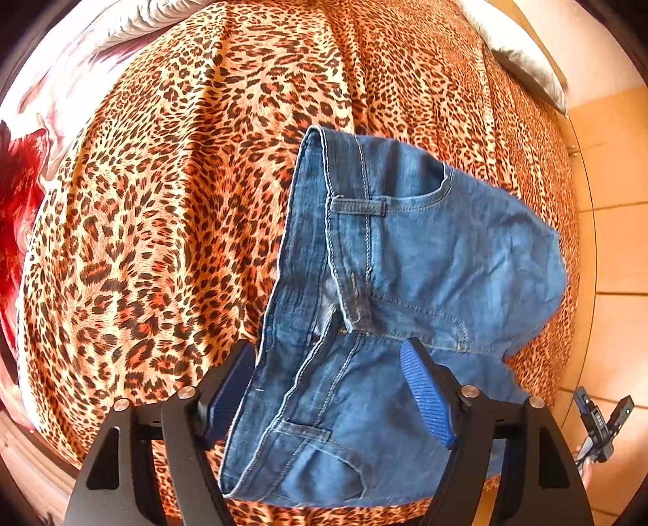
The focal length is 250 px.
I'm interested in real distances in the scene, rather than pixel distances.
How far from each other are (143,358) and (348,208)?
0.201 meters

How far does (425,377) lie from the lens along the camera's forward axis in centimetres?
8.7

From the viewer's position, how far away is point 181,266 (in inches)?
6.21

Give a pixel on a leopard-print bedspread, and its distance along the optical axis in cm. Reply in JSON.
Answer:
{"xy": [174, 211], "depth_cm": 15.9}

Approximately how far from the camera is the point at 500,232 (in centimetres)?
25.3

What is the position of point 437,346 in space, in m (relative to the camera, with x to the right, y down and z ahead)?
(0.109, 0.071, 0.219)

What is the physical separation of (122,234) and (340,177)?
17.9cm

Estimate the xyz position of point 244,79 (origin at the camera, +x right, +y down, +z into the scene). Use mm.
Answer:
(-77, -185, 174)

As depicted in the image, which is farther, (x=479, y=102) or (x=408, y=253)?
(x=479, y=102)

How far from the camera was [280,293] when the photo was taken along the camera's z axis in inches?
7.07

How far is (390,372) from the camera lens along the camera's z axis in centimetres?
20.0

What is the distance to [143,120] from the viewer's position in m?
0.145

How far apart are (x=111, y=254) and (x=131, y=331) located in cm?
6.3

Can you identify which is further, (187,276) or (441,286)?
(441,286)

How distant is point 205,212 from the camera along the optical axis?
0.555 feet

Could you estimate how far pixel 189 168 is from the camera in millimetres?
155

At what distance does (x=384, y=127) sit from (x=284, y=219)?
148mm
